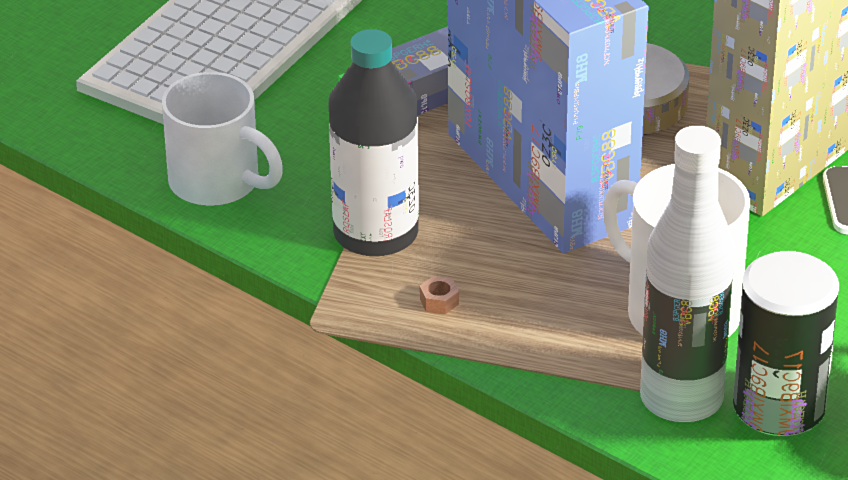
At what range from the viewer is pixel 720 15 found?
225.2cm

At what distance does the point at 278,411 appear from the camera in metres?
3.36

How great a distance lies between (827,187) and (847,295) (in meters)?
0.12

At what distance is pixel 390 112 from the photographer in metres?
2.22

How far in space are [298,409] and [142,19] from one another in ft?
2.99

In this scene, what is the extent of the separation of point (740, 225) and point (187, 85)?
0.46 meters

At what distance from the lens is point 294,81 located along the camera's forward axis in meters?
2.47

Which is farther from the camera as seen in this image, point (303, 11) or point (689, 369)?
point (303, 11)

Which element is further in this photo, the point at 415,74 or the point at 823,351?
the point at 415,74

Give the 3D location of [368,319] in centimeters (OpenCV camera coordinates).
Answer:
(-4.1, 5.9, 224.6)

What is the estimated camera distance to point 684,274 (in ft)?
6.79

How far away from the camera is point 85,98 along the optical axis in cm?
245.7

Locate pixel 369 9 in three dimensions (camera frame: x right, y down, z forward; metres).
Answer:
(-0.046, -0.193, 2.547)

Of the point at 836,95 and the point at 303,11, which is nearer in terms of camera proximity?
the point at 836,95

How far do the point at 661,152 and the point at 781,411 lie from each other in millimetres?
331

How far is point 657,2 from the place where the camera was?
255.1 centimetres

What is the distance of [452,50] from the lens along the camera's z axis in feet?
7.72
